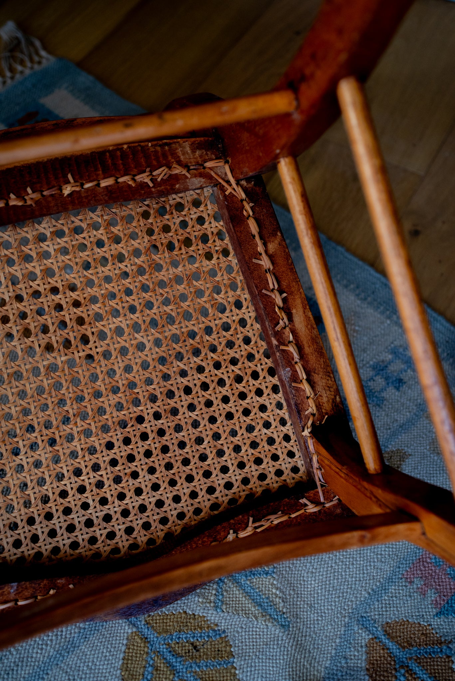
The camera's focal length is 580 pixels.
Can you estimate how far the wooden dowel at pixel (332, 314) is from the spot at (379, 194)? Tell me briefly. Around 13.5 cm, point to point.
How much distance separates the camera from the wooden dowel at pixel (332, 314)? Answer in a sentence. The depth is 58.5 cm.
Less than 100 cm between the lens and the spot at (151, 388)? yes
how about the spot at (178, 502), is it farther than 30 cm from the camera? yes
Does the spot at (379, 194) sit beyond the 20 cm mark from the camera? yes
